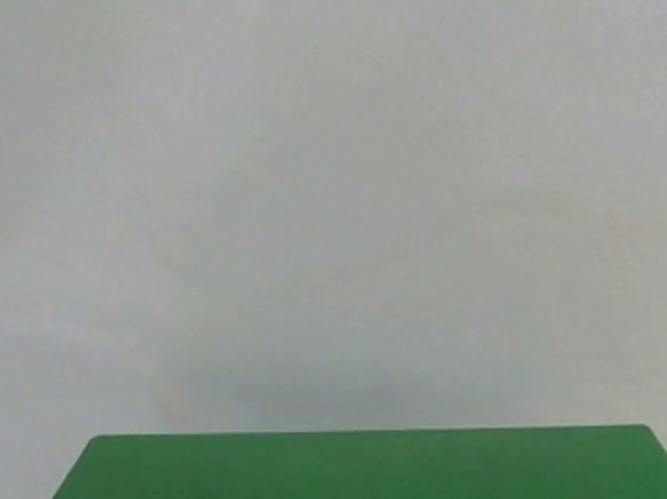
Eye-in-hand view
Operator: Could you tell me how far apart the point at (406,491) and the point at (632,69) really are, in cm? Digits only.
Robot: 7.1
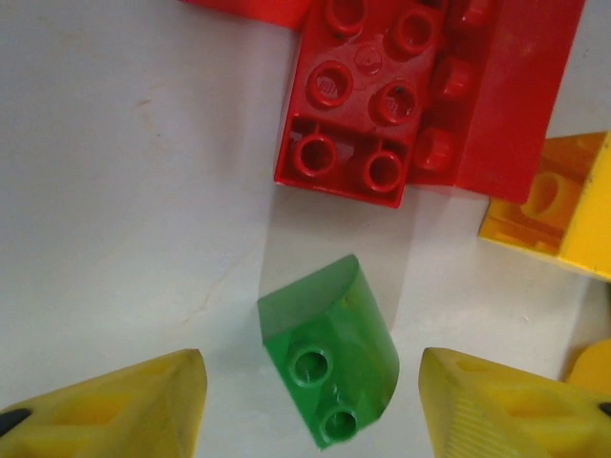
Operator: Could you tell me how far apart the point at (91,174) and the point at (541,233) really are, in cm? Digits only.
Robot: 11.7
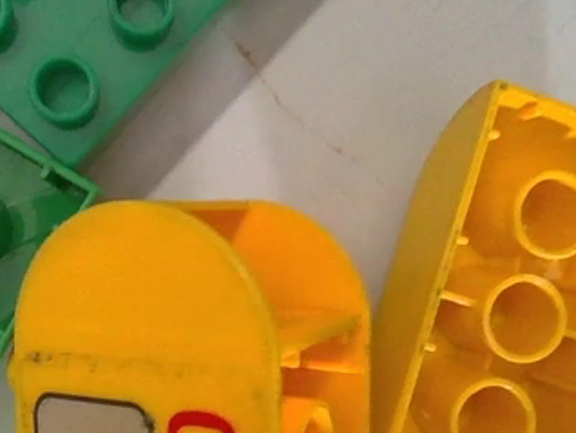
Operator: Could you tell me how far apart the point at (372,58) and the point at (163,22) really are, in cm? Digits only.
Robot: 4.5
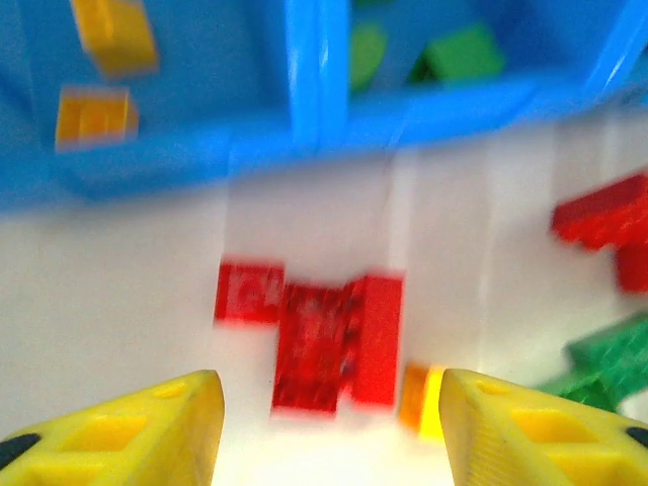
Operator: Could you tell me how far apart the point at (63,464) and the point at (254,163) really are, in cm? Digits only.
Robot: 14.8
